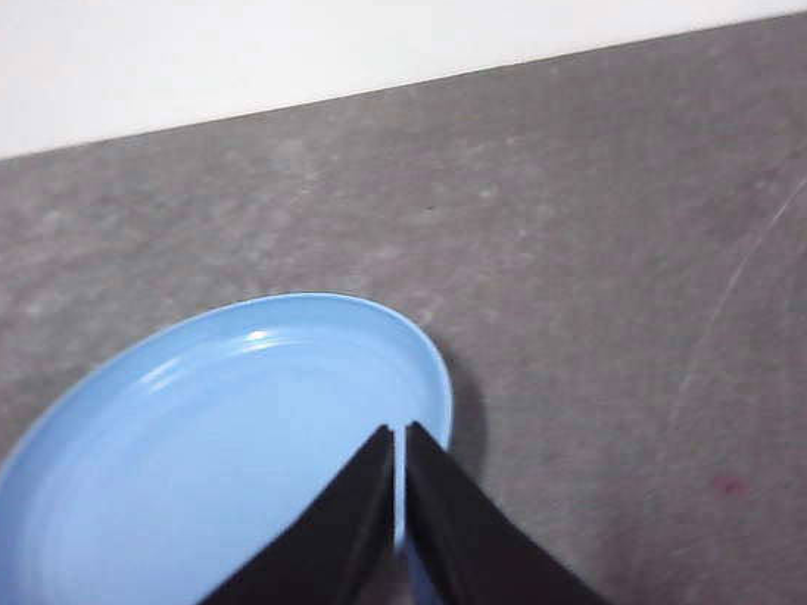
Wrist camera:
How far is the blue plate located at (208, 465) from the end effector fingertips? 198 millimeters.
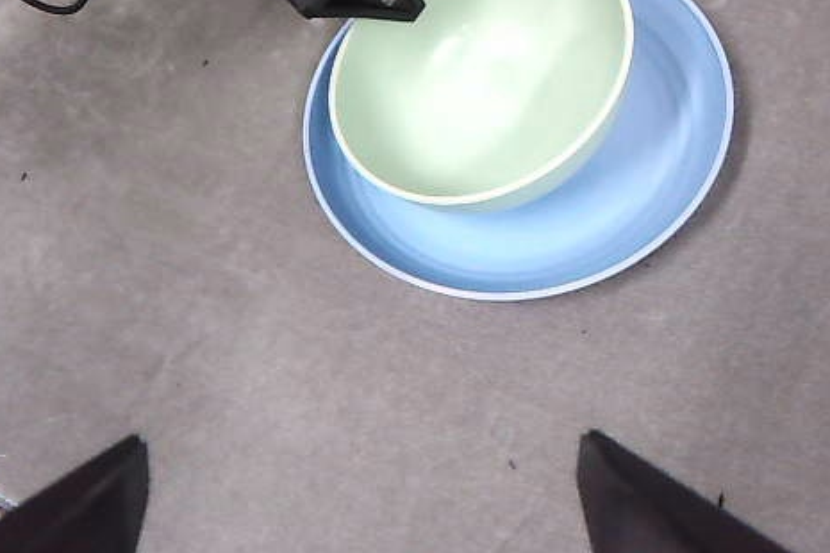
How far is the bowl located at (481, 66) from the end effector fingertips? 322 millimeters.
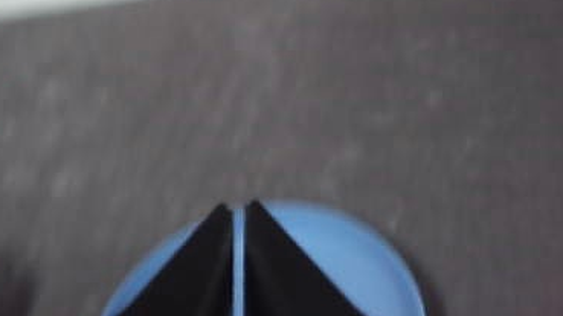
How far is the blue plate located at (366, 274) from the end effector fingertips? 329 millimeters.
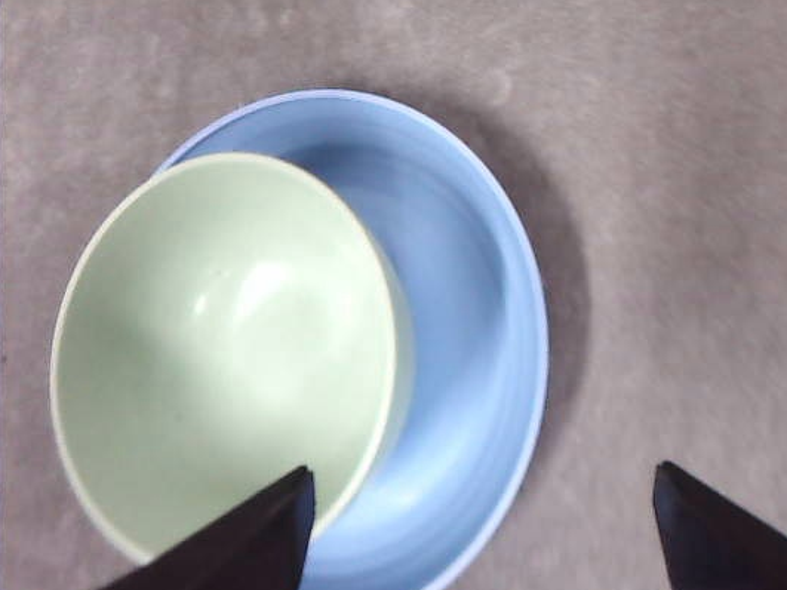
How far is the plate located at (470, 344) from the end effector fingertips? 128 millimeters.
